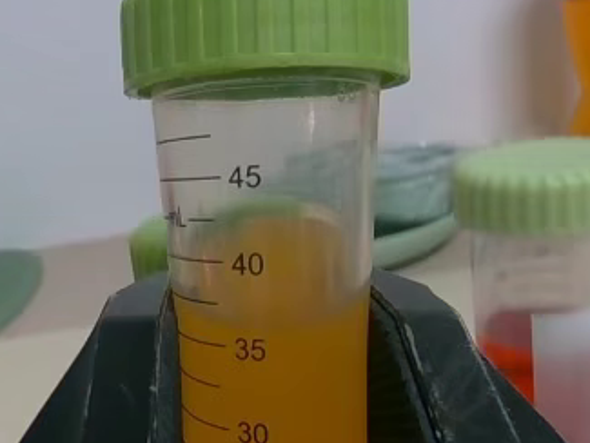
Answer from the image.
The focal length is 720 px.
is the yellow-orange tube located at [273, 338] more distant from the lens than the surface at [583, 4]
No.
Estimate the real-world distance between the yellow-orange tube located at [273, 338] and the surface at [425, 180]. Report lengths in millimeters.
362
Checking: how far is the surface at [229, 322] from my camera right now? Report lengths in millimeters.
81
